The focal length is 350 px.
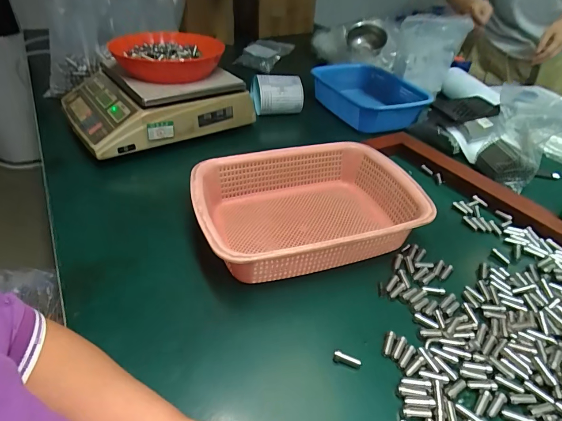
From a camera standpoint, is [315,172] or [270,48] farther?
[270,48]

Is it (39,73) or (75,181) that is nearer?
(75,181)

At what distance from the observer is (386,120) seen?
0.791m

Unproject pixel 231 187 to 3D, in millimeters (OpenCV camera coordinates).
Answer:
(-77, -36, 545)

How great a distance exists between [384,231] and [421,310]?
10.1 cm

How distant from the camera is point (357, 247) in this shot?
427 millimetres

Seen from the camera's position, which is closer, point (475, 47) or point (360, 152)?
point (360, 152)

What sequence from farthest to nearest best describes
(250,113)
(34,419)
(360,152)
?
1. (250,113)
2. (360,152)
3. (34,419)

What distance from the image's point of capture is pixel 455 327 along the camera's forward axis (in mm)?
388

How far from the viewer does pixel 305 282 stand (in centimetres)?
44.0

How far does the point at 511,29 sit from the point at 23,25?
193.0 centimetres

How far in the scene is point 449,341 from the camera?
14.81 inches

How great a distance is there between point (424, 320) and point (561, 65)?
1224mm

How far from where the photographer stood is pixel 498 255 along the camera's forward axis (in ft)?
1.622

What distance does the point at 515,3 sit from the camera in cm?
101.9

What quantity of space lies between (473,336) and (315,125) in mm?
646

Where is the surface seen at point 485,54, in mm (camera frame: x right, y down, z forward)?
(674, -513, 1149)

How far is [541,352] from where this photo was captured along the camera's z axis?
1.198 ft

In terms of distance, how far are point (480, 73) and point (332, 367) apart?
1220mm

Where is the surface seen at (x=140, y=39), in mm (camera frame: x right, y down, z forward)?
(-300, -365, 747)

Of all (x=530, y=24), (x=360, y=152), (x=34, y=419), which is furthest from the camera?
(x=530, y=24)

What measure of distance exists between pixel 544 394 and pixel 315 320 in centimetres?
22.9

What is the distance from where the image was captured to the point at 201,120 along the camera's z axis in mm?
670
